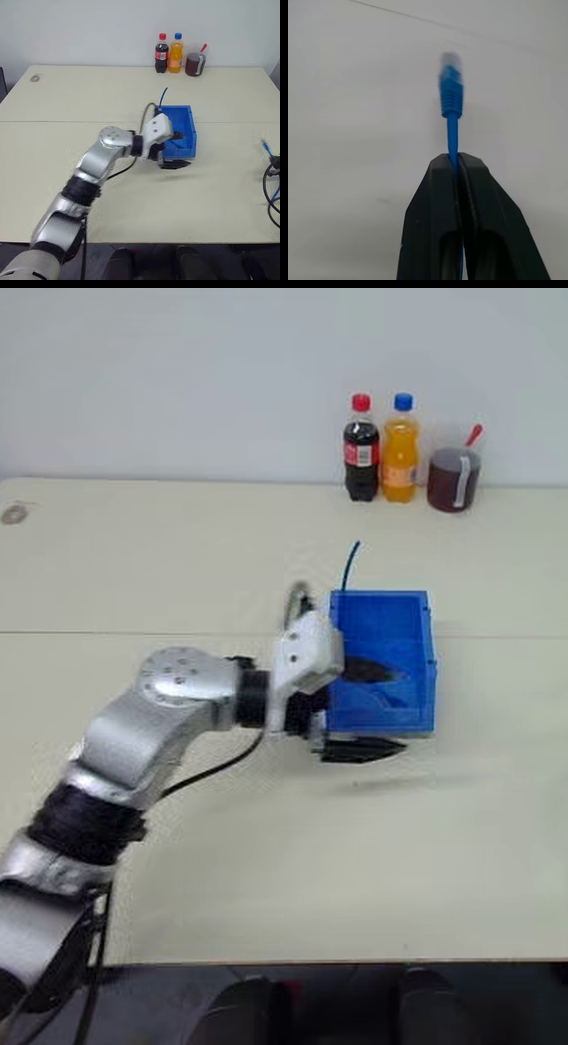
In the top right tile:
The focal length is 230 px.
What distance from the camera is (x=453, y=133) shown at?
9.6cm

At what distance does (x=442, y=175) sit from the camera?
7.2cm

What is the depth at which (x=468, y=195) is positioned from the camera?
2.68 inches

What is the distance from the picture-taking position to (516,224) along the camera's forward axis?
0.202 ft

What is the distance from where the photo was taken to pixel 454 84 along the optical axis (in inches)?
4.37

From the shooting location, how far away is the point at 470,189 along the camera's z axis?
0.224 ft

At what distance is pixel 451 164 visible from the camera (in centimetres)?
8.2
